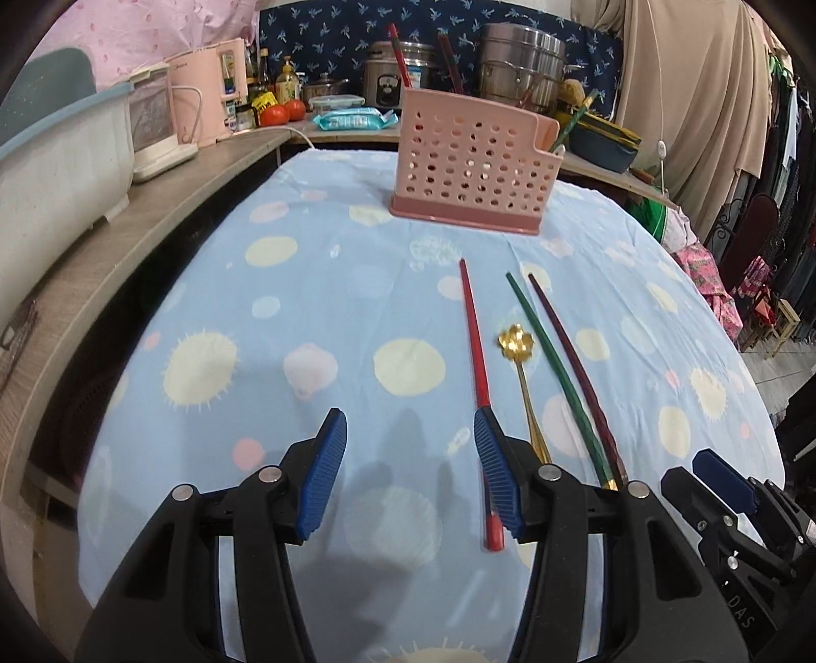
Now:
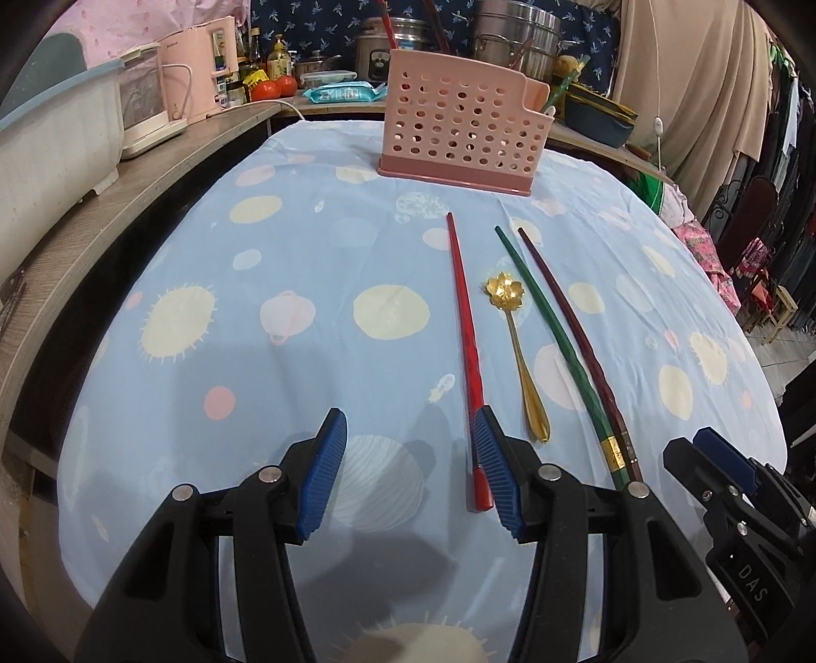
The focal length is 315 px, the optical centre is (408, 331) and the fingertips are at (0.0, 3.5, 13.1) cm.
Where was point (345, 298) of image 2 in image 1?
[365, 352]
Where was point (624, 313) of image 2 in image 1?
[628, 357]
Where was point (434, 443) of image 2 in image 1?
[451, 492]
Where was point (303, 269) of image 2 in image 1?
[322, 320]
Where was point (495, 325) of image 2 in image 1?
[507, 378]
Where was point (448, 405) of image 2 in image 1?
[464, 458]
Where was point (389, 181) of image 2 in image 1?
[403, 223]
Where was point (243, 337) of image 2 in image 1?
[267, 389]
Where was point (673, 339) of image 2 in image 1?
[674, 379]
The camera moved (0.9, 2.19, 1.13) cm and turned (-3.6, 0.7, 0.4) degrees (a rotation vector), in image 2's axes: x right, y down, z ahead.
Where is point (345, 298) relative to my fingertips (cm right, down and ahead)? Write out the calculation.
In image 1: (365, 352)
Lens distortion: small
With the camera's turn undone = (365, 352) rotated by (3.6, -0.7, -0.4) degrees = (361, 333)
Shift in y = 333 - 298 = 35 px
Pixels from centre = 333 - 331 = 2 px
Depth = (focal length * move down - pixels from centre * move ahead) / shift = (315 * 2.19 - 2 * 1.13) / 35 = (689.85 - 2.26) / 35 = 687.59 / 35 = 19.6 cm
Right of the camera = (x - centre x) * depth / focal length = (345 - 408) * 19.6 / 315 = -3.9 cm
Down from the camera = (y - centre y) * depth / focal length = (298 - 331) * 19.6 / 315 = -2.1 cm
From the fingertips = (right, down, depth) - fingertips = (-3.9, -2.1, 19.6) - (0.0, 3.5, 13.1) = (-3.9, -5.6, 6.5) cm
Between the fingers? no
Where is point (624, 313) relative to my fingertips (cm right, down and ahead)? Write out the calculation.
In image 1: (628, 357)
Lens distortion: too large to triangulate
Estimated depth ≈ 21.6 cm
Right of the camera ≈ 17.9 cm
Down from the camera ≈ -1.4 cm
From the fingertips = (right, down, depth) - fingertips = (17.9, -1.4, 21.6) - (0.0, 3.5, 13.1) = (17.9, -4.9, 8.5) cm
Between the fingers? no
